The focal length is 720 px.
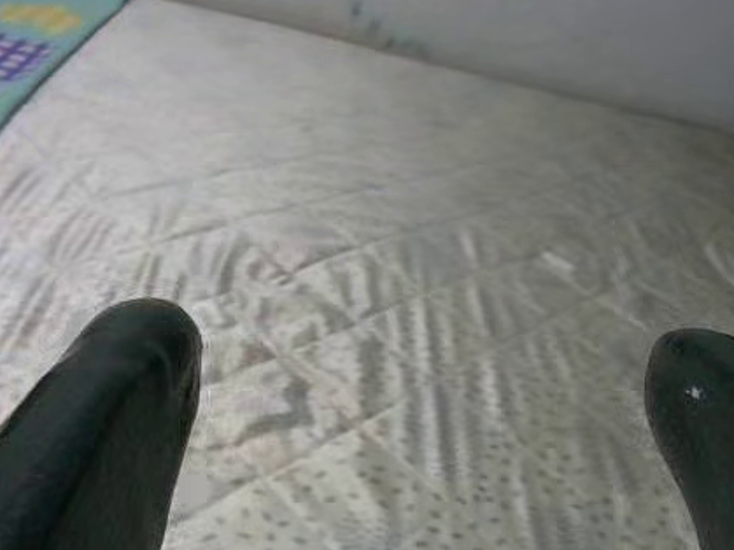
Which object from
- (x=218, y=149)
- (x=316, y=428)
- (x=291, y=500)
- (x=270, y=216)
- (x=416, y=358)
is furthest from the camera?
(x=218, y=149)

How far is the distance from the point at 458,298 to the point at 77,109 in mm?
525

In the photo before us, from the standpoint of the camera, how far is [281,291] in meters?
0.681

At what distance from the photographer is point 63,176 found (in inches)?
29.99

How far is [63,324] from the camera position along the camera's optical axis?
58.1cm

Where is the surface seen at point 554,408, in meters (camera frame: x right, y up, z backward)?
(0.169, -0.121, -0.632)

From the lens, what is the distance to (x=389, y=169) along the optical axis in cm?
95.2

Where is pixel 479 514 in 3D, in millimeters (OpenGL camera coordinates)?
(83, -176, -514)

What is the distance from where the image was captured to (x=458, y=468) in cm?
54.5

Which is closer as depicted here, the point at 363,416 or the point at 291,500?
the point at 291,500

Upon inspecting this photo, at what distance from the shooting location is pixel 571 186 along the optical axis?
105.7cm

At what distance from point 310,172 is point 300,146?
0.230ft

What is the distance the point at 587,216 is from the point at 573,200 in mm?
42

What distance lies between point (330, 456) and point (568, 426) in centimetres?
22.3

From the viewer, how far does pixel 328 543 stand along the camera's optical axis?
1.530 ft

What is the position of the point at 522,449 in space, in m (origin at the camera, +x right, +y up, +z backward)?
(0.129, -0.144, -0.579)

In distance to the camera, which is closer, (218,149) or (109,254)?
(109,254)

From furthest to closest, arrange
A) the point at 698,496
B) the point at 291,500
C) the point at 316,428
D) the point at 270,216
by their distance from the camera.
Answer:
the point at 270,216 > the point at 316,428 > the point at 291,500 > the point at 698,496

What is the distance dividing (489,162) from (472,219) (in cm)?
20.0

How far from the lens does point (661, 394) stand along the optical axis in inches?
3.76

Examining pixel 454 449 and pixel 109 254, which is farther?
pixel 109 254

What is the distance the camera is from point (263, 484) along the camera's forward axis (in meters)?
0.494

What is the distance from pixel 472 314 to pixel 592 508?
9.34 inches
